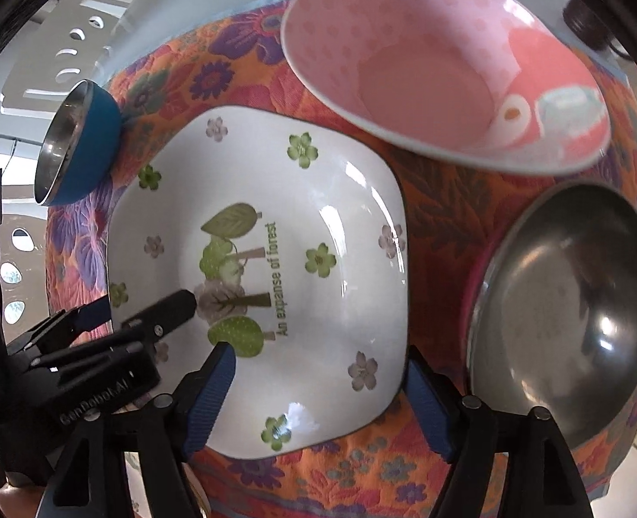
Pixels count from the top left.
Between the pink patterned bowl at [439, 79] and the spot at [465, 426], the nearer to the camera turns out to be the spot at [465, 426].
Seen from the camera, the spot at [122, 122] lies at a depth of 18.0 centimeters.
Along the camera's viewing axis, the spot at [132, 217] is 13.9 centimeters out.
